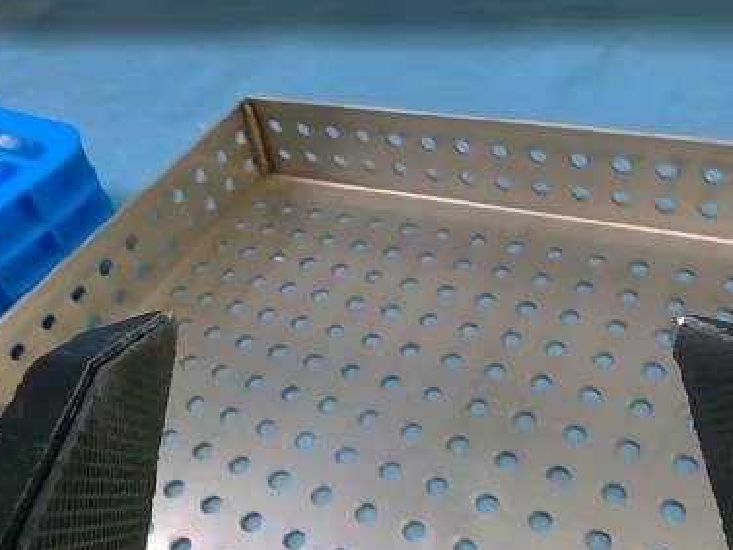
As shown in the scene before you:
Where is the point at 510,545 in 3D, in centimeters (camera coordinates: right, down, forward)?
(3.6, 6.8, 19.6)

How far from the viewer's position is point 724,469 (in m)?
0.091

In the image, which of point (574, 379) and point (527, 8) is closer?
point (574, 379)

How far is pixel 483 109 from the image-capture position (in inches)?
13.84

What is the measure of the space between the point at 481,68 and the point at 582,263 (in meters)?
0.152

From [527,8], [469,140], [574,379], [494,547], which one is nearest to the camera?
[494,547]

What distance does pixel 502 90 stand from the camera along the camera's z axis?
0.361 metres

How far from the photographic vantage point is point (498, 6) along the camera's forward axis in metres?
0.430

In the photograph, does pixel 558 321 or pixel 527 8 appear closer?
pixel 558 321

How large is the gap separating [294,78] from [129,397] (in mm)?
356

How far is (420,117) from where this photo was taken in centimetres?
29.5

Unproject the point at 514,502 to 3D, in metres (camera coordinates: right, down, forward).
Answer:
(0.039, 0.060, 0.205)

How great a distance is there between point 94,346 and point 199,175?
242mm

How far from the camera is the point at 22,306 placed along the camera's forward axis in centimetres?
24.8

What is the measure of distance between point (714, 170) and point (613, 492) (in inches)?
4.53

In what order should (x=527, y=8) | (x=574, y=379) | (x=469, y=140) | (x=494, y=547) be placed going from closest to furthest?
(x=494, y=547) → (x=574, y=379) → (x=469, y=140) → (x=527, y=8)

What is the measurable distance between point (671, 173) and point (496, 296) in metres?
0.072

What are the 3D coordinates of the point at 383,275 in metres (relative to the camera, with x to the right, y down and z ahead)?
(0.006, 0.000, 0.282)

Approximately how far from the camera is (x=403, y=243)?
0.961 feet

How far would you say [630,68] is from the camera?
352 millimetres

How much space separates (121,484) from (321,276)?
0.693 ft

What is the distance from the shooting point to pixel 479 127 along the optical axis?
28.6cm

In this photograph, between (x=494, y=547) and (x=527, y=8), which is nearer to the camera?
(x=494, y=547)
